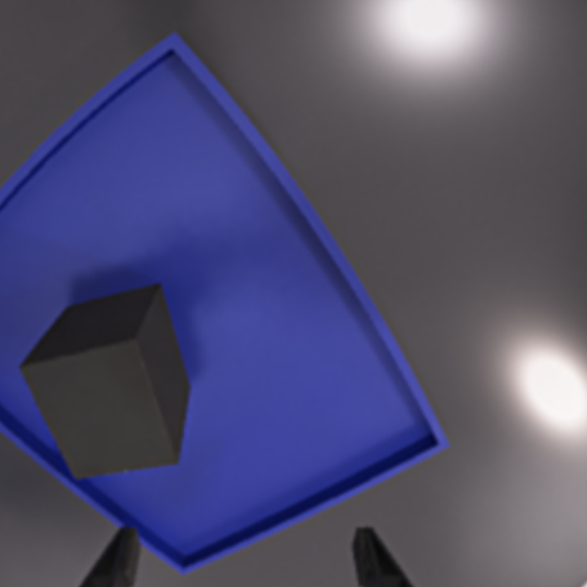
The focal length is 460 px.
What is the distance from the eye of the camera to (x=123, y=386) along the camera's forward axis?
0.576ft

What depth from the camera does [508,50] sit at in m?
0.21

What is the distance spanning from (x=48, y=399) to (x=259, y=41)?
188 mm

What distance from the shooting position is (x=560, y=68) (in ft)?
0.69

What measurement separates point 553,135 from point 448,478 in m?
0.24

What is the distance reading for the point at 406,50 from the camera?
0.679ft

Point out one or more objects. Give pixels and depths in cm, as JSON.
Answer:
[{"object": "tray", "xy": [230, 302], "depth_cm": 24.1}, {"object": "box", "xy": [113, 384], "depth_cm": 17.5}]

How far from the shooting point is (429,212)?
0.24m

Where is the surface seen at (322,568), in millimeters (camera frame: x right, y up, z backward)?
(28, -223, -331)

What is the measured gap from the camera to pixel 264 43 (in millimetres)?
201

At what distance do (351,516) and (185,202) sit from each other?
245 mm

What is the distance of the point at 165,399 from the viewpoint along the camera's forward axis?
0.20 metres

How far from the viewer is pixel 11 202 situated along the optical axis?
20.7 cm

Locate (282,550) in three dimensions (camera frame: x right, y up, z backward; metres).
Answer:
(-0.006, -0.198, -0.318)
